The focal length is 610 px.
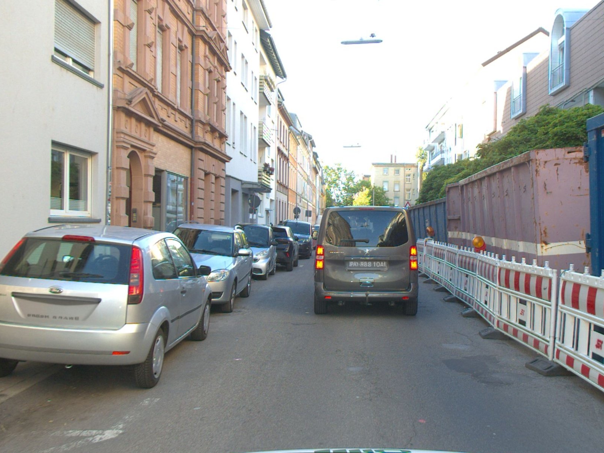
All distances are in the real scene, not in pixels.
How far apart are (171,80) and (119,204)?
6.03m

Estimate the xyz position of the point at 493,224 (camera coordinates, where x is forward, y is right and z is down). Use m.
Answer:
(11.01, 3.52, -0.03)

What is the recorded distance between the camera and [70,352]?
5.44 metres

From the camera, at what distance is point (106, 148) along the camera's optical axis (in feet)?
46.6

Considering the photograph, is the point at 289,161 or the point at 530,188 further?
the point at 289,161

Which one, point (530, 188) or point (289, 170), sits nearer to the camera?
point (530, 188)

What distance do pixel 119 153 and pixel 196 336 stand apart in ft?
25.1

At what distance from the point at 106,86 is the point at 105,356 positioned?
1001 centimetres

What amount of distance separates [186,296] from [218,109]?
19.3m

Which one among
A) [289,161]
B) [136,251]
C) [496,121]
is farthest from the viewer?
[289,161]

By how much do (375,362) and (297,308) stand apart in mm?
4923

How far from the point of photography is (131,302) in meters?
5.55

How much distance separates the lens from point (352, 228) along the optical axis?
10.2 meters

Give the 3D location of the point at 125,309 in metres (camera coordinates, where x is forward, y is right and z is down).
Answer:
(5.57, -1.59, 0.71)

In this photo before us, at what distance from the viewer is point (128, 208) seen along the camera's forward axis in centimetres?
1630

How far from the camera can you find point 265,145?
40.9 metres

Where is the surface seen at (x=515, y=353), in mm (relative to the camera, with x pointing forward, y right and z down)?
(7632, 2708, 1538)

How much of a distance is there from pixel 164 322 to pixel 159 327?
0.12 meters

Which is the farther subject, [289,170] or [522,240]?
[289,170]

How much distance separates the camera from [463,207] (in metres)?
14.8

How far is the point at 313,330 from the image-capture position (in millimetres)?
9281

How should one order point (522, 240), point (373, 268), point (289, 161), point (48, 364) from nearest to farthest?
point (48, 364), point (522, 240), point (373, 268), point (289, 161)

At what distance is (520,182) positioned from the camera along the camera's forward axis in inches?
352
